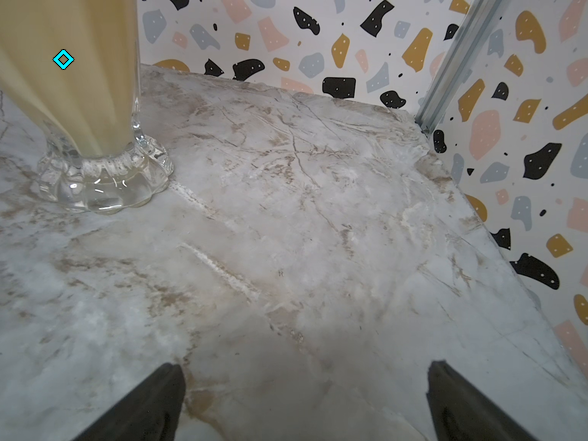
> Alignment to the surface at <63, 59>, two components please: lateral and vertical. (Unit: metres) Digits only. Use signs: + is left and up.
[0.123, 0.101]
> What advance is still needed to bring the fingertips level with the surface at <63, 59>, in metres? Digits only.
0.087
